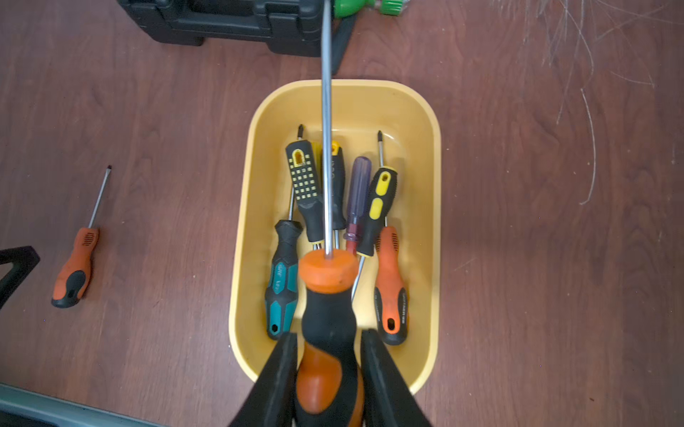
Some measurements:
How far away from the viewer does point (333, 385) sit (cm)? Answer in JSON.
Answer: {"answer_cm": 6.6}
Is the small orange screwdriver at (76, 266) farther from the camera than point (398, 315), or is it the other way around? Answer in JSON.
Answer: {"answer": "small orange screwdriver at (76, 266)"}
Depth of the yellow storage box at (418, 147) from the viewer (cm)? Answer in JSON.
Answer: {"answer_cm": 23.7}
